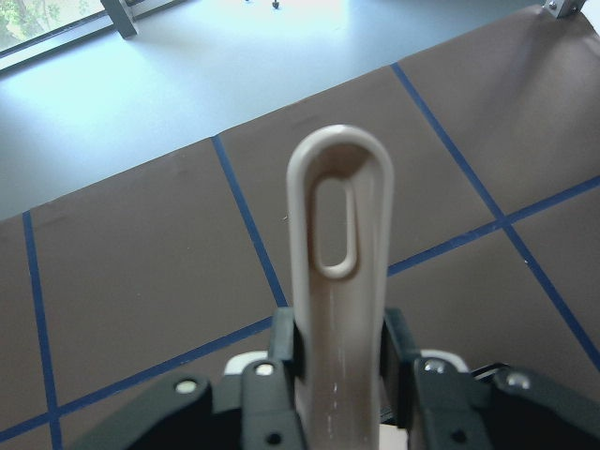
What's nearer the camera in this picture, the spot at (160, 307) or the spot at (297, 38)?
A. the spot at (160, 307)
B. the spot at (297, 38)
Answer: A
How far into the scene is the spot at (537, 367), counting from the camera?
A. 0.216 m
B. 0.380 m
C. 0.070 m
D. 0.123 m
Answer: B
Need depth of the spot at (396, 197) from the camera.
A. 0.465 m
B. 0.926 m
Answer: A
